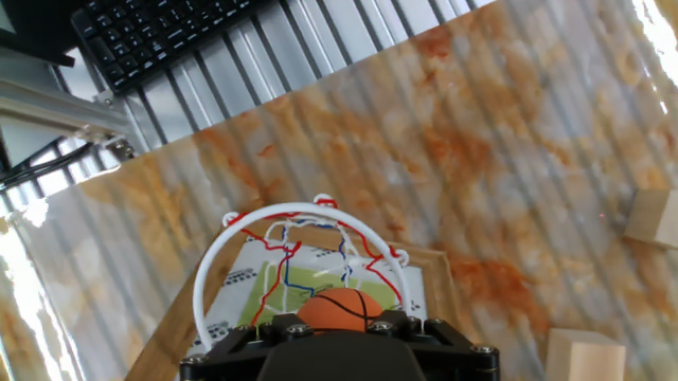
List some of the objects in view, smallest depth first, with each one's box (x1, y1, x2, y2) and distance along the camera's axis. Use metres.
wooden block: [546, 329, 625, 381], 0.509 m
wooden block: [624, 189, 678, 249], 0.520 m
black keyboard: [71, 0, 270, 93], 0.547 m

